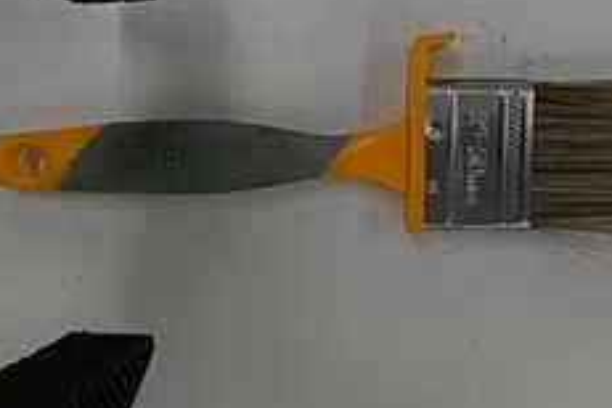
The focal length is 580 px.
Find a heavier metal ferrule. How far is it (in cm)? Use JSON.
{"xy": [478, 109], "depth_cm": 18.3}
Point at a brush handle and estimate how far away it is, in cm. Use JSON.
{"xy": [139, 157], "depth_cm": 18.0}
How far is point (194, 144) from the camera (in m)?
0.181
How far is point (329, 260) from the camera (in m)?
0.199
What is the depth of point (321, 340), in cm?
20.0
